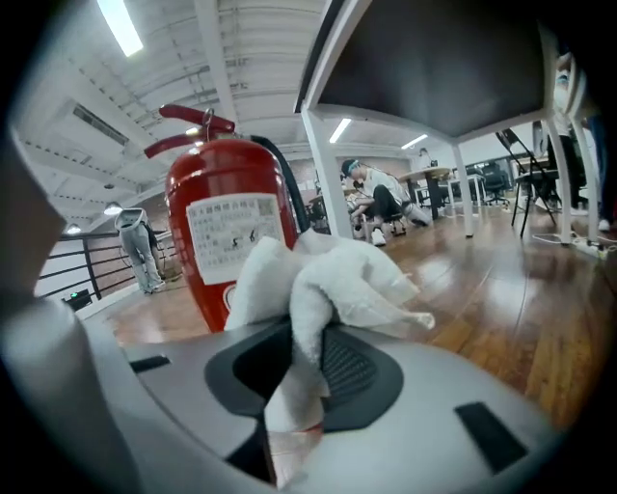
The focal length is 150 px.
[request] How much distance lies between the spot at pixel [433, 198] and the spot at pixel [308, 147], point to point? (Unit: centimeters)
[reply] 349.7 cm
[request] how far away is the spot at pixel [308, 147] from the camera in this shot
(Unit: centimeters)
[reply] 373.3 cm
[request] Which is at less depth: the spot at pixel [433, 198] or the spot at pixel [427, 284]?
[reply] The spot at pixel [427, 284]
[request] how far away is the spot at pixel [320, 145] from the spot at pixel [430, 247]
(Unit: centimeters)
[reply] 96.2 cm
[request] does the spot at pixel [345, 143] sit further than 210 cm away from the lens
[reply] Yes
